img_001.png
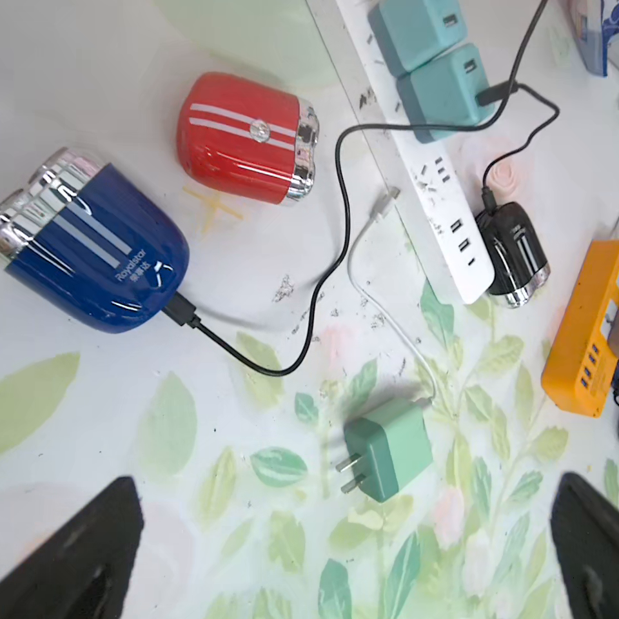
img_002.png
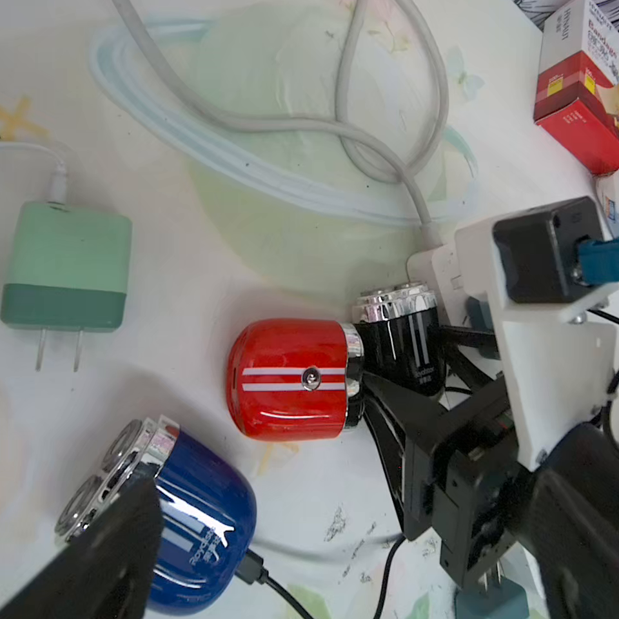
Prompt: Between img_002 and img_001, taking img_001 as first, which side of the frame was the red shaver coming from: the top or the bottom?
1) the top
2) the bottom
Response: 1

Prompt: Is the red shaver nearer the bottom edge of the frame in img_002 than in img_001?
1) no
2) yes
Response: 2

